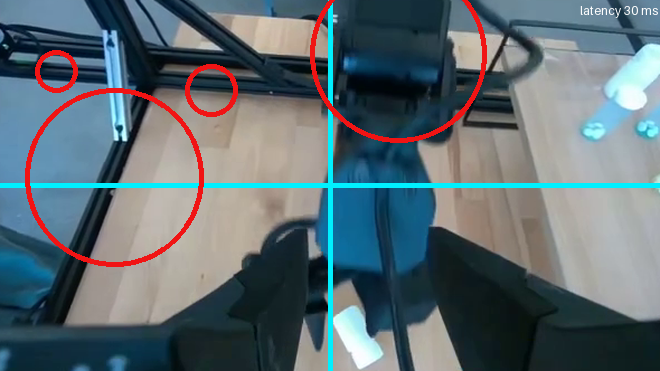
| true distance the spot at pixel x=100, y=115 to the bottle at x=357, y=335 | 160.8 centimeters |
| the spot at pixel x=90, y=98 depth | 159.0 centimeters |
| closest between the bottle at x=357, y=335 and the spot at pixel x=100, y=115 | The bottle at x=357, y=335 |
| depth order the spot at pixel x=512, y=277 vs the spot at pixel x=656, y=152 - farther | The spot at pixel x=656, y=152 |
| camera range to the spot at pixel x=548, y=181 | 35.6 centimeters |
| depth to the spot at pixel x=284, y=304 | 7.1 centimeters |
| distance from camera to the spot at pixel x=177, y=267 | 45.3 centimeters |
